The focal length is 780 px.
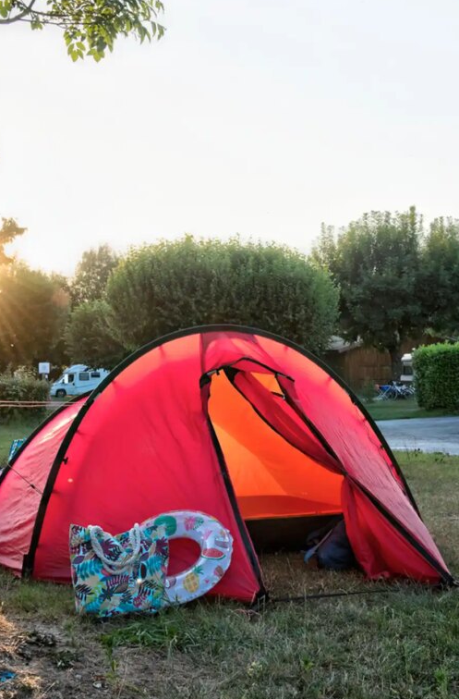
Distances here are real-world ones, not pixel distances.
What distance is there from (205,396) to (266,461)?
149cm

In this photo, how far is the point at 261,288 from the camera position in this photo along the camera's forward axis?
81.4 feet

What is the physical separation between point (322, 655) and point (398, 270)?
112 ft

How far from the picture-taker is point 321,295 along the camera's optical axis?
84.0 ft

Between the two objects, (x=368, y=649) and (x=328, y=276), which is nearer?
(x=368, y=649)

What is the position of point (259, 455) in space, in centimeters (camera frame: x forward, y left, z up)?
(639, -25, -87)

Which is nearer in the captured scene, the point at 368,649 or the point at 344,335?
the point at 368,649

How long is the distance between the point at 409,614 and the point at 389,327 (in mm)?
34014

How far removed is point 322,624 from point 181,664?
0.88 metres

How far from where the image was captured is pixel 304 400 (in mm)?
5211

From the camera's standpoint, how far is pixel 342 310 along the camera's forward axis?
37.7 metres

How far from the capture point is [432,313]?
3726 centimetres

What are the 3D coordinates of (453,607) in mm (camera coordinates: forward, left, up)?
(4391, -1261, -1447)

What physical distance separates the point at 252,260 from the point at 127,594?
2134 cm

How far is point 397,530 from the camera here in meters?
4.82

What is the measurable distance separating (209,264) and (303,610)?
21.0 meters

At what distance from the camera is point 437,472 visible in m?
10.3

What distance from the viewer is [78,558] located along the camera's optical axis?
423cm

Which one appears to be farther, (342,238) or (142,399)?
(342,238)

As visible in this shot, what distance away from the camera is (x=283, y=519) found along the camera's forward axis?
611 cm

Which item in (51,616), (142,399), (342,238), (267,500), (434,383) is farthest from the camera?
(342,238)

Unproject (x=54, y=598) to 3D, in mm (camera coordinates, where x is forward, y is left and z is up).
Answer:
(4492, 1028, -1458)

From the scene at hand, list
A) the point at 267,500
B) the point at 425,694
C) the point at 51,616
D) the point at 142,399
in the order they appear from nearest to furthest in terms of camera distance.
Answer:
1. the point at 425,694
2. the point at 51,616
3. the point at 142,399
4. the point at 267,500
